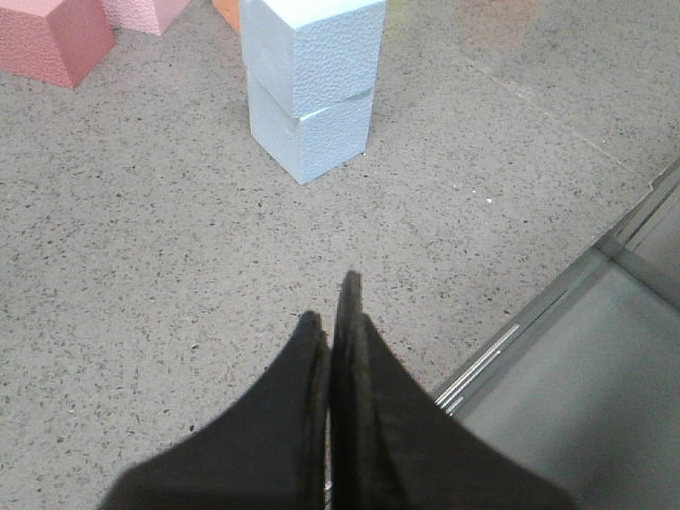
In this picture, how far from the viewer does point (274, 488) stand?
55 mm

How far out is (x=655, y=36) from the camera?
49.3cm

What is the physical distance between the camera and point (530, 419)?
959 millimetres

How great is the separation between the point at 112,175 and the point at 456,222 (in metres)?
0.229

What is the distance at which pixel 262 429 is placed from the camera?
2.78 inches

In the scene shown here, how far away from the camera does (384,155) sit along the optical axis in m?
0.375

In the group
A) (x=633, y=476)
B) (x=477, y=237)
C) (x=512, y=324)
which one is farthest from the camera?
(x=633, y=476)

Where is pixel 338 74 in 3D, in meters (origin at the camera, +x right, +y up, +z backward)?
(-0.001, 0.089, -0.298)

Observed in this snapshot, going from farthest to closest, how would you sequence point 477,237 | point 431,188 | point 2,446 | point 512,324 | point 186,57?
point 186,57 → point 431,188 → point 477,237 → point 512,324 → point 2,446

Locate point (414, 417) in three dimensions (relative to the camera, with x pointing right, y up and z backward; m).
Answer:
(0.011, -0.027, -0.076)

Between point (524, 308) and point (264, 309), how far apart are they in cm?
15.3

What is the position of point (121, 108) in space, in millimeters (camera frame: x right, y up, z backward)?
(-161, 90, -385)

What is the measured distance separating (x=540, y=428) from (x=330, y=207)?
802 millimetres

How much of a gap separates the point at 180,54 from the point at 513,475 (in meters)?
0.431

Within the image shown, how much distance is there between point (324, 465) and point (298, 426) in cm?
2.8

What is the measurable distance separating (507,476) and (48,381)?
0.266m

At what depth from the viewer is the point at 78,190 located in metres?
0.337

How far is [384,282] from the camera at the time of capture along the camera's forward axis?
1.024ft

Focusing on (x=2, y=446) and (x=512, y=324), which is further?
(x=512, y=324)

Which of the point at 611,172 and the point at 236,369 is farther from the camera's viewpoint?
the point at 611,172

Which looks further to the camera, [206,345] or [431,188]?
[431,188]

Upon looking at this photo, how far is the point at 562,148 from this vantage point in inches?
15.48

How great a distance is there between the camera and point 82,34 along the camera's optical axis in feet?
1.267
